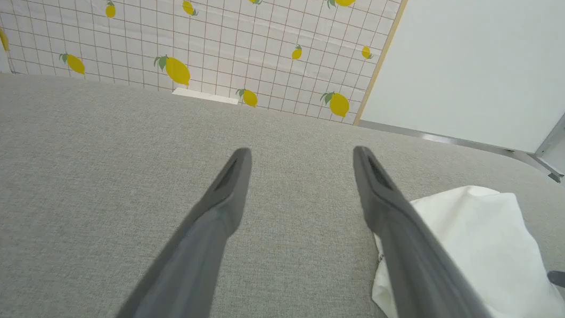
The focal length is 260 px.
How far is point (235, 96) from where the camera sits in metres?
0.97

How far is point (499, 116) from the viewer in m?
1.25

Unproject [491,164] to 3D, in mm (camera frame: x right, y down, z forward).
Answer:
(408, 12, 493)

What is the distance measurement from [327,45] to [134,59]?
66.7 centimetres

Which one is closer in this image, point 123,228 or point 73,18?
point 123,228

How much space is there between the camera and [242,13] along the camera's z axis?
2.642ft

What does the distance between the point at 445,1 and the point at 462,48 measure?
22.2 cm

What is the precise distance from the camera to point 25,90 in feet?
1.18

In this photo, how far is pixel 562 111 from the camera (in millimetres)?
1237

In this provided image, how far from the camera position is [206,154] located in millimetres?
317

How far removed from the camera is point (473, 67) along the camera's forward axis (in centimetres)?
109.5

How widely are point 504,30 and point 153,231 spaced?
1.43 meters

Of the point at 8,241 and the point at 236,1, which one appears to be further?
the point at 236,1

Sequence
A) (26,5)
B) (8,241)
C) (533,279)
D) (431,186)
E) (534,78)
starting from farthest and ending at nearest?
(534,78), (26,5), (431,186), (533,279), (8,241)

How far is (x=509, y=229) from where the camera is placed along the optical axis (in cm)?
26.2

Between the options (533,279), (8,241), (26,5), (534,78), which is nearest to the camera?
(8,241)

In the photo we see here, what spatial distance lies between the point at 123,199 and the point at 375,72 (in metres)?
0.90

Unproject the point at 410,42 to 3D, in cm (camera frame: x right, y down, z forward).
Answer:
(52.9, -48.2, 103.2)

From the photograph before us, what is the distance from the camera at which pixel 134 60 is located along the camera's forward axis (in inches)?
35.19

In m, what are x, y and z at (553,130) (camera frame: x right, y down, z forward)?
(1.448, -0.148, 1.294)

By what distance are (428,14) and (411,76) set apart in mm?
257

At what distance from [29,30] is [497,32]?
1752mm

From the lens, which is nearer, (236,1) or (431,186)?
(431,186)
